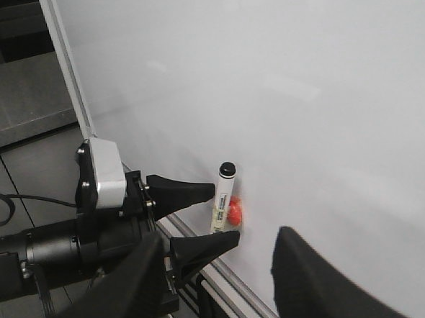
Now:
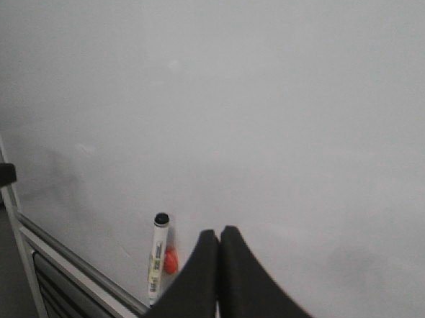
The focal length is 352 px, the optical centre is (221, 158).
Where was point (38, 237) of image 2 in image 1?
hidden
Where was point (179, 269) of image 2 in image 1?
[244, 221]
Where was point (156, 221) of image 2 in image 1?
[221, 171]
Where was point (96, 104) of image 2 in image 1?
[162, 28]
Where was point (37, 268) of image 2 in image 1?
hidden
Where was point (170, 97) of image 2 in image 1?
[249, 24]
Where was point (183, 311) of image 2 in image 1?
on the gripper
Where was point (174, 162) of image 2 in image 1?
[247, 106]
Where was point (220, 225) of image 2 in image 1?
[295, 187]
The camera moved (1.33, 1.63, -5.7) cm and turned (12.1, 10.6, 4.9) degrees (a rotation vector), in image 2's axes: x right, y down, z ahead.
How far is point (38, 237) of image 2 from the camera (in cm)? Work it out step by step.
In image 1: hidden, so can't triangulate
Depth by eye ≈ 76.9 cm
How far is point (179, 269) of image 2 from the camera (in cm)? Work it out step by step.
In image 1: (244, 221)
Lens distortion: small
With the camera's turn undone = (244, 221) rotated by (-12.1, -10.6, -4.9) degrees = (187, 303)
Parallax in y = 303 − 269 = 34 px
Pixels from centre = 303 − 158 = 145 px
Depth = (focal length × move down − pixels from centre × move ahead) ÷ parallax = (352 × 1.63 − 145 × (-5.7)) ÷ 34 = (573.76 − (-826.5)) ÷ 34 = 1400.26 ÷ 34 = 41.2 cm
